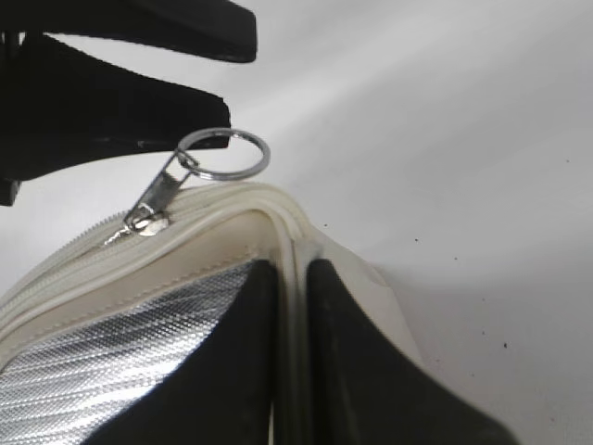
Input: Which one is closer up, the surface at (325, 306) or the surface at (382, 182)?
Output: The surface at (325, 306).
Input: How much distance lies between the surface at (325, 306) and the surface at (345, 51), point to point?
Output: 17.8 cm.
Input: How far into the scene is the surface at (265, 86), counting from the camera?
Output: 25.6 cm.
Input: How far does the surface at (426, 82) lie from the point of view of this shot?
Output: 21.3 cm.
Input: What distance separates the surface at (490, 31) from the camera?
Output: 20.8 cm.
